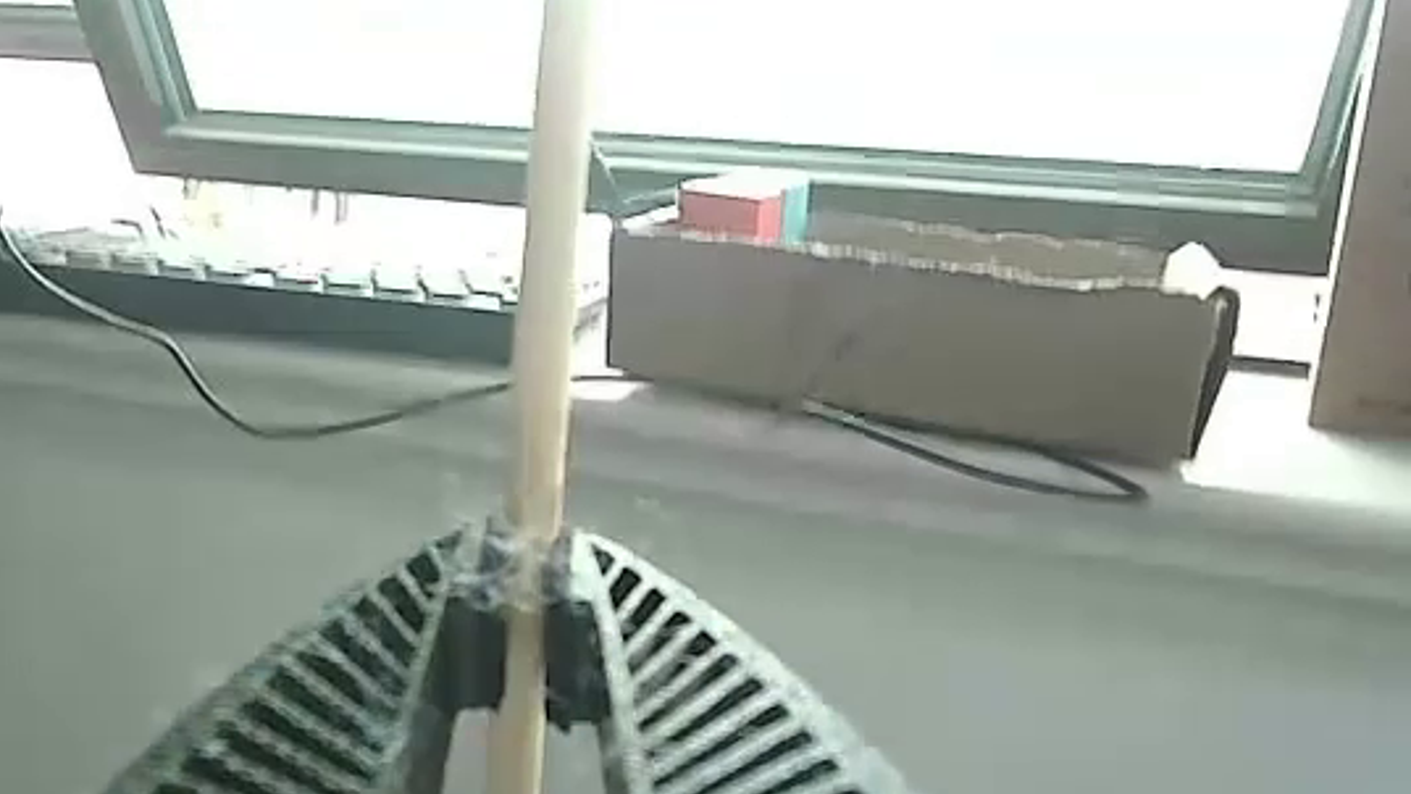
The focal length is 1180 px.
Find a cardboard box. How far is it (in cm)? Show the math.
Location: (913, 329)
Edges: (610, 304), (1227, 359)
Span in pixels = sqrt((1227 - 610)^2 + (359 - 304)^2) = 619 px
Real span ≈ 18.2 cm
Distance = focal length * real span / span in pixels = 1180 * 18.2 / 619 = 34.7 cm
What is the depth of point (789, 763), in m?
0.092
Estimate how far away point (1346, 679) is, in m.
0.353
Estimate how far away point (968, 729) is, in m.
0.398
